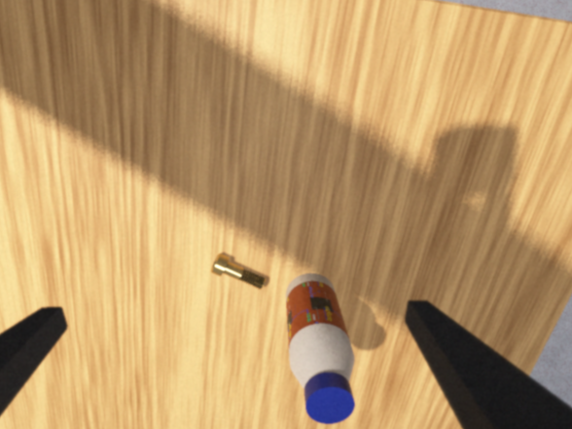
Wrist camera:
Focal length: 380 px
fingers to the bolt @ (x=235, y=271) how far
(in centimetres) 21.6 centimeters
How far apart are the jaw tips and the surface at (x=494, y=137) in centimetres? 28.1 centimeters
tool tip to the bottle @ (x=319, y=348), in tool frame
(in centimetres) Right: 4.3 centimeters, down: 10.0 centimeters, forward: 10.8 centimeters
how far left-right is the surface at (x=305, y=358) relative to the hand
(in centimetres) Right: 3.4 centimeters
By how much should the gripper move forward to bring its tips level with the surface at (x=305, y=358) in centimetres? 10.5 centimeters
